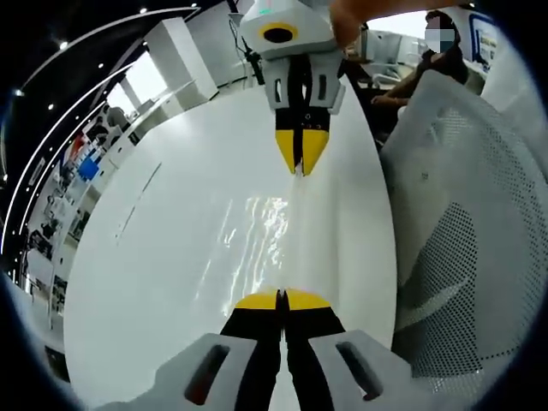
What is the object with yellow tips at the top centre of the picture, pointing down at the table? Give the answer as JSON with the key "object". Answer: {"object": "robot gripper"}
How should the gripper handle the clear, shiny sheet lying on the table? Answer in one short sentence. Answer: Pinch it gently by an edge and lift slowly so it doesn't crease or tear.
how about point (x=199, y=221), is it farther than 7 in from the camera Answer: Yep.
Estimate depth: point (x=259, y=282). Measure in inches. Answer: 7.7 in, roughly.
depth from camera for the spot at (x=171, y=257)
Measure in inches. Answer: I'd say 10.0 in.
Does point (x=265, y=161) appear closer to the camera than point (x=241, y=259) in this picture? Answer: Nope.
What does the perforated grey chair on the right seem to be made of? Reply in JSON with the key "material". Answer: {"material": "plastic"}
